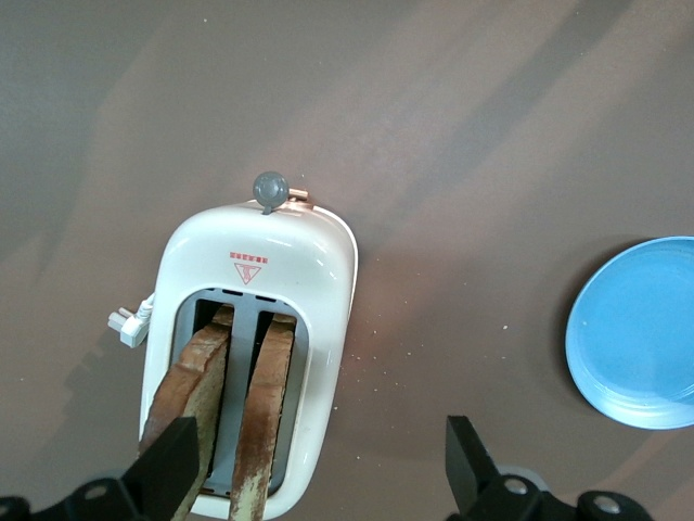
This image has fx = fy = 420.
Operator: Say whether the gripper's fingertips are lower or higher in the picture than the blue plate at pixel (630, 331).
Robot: lower
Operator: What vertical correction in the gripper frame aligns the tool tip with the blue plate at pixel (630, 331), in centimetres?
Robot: down 3.0 centimetres
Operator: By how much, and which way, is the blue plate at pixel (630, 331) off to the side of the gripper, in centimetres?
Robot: right 30.0 centimetres
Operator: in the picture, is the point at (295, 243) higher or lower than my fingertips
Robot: higher
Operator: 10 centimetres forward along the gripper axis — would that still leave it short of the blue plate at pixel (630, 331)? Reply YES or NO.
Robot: YES
